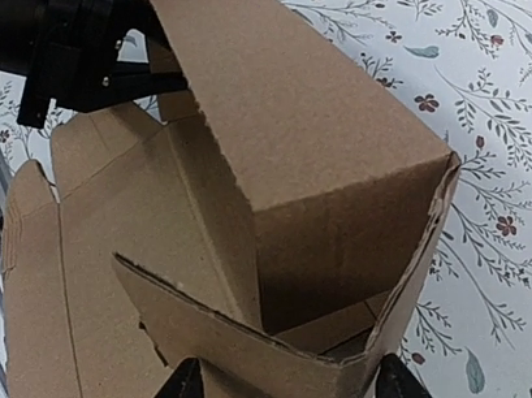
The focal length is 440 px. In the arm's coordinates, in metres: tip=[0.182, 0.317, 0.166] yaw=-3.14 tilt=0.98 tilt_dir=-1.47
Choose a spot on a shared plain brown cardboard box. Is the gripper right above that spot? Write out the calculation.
Shared plain brown cardboard box: pixel (271, 219)
Going straight down, the gripper lands at: (287, 376)
Gap right in the picture: about 0.002 m
Gap up in the picture: about 0.028 m
Picture right, in the arm's axes = (cos(yaw), sin(yaw)) = (cos(-3.14), sin(-3.14)) = (-1.000, -0.002)
Picture up, in the arm's axes = (-sin(yaw), cos(yaw)) = (0.002, -1.000)
Move = gap right * picture right + gap up * picture up = 0.002 * (-1.000, -0.002) + 0.028 * (0.002, -1.000) = (-0.002, -0.028) m
Target = tip + move = (0.182, 0.317) + (-0.002, -0.028) = (0.180, 0.289) m
Length of the move = sqrt((-0.002)^2 + (-0.028)^2) = 0.028 m
Lined up (within 0.02 m)? 0.028 >= 0.02, so no
